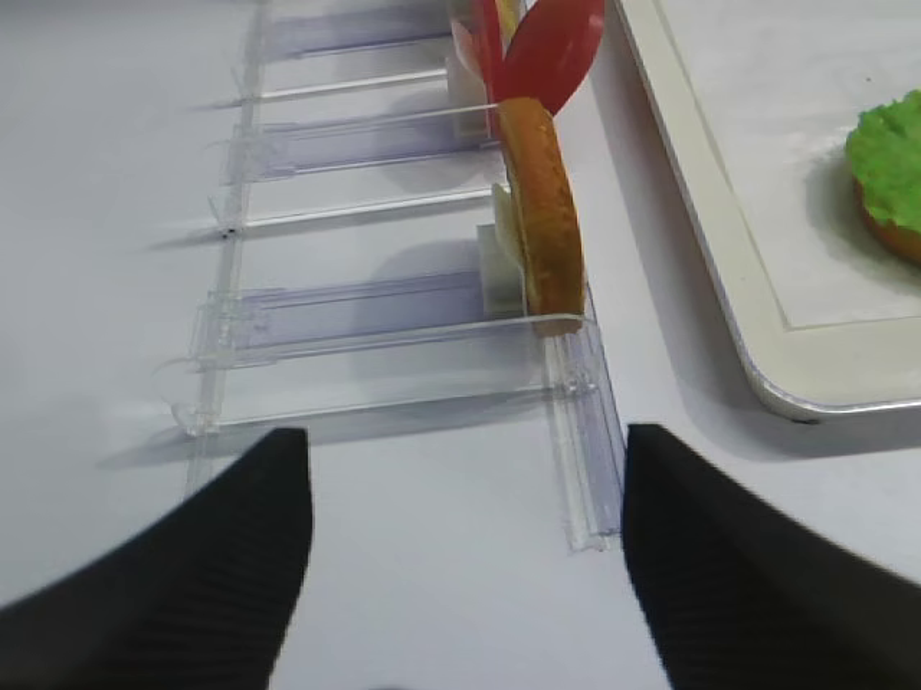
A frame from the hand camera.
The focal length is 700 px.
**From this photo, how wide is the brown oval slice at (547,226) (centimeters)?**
2.0

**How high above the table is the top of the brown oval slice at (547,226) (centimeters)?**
10.2

